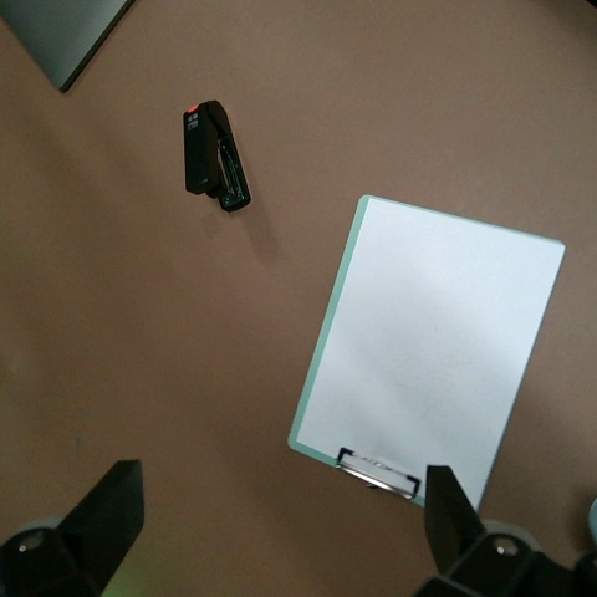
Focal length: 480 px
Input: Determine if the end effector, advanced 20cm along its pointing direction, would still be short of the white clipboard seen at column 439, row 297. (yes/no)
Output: Yes.
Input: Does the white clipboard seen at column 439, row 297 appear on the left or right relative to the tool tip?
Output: Right.
